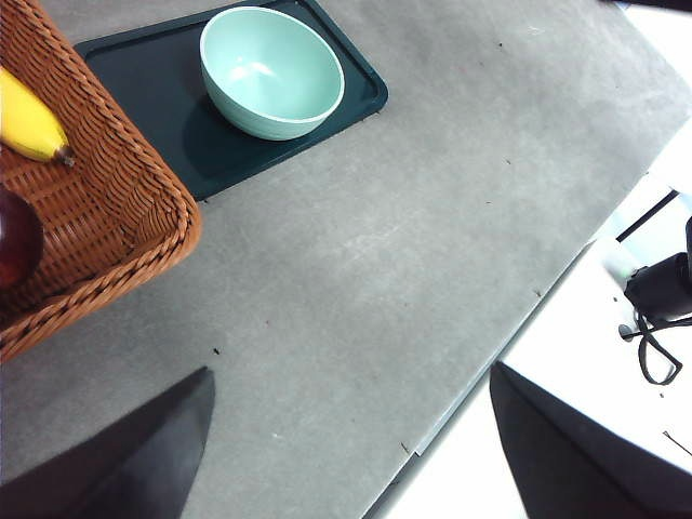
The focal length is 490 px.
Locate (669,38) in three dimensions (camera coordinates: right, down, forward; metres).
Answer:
(0.575, -0.405, 0.894)

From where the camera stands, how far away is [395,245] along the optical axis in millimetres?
453

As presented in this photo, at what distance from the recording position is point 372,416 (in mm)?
377

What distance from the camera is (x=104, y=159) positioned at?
33.6 centimetres

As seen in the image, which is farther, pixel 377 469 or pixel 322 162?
pixel 322 162

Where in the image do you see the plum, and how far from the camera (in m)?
(16, 236), 0.276 m

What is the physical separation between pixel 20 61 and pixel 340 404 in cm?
33.9

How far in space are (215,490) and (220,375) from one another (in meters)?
0.073

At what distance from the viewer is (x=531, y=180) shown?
0.571 m

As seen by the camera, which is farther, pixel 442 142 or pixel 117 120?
pixel 442 142

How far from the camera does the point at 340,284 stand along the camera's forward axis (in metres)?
0.413

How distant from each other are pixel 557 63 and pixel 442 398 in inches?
21.16

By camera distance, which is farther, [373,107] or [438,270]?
[373,107]

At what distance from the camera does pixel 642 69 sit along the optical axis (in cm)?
79.8

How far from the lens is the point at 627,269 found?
568 millimetres

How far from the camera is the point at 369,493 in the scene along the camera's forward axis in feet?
1.156

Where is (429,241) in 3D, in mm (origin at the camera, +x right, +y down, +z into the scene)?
(73, -18, 472)

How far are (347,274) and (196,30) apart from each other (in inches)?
10.79
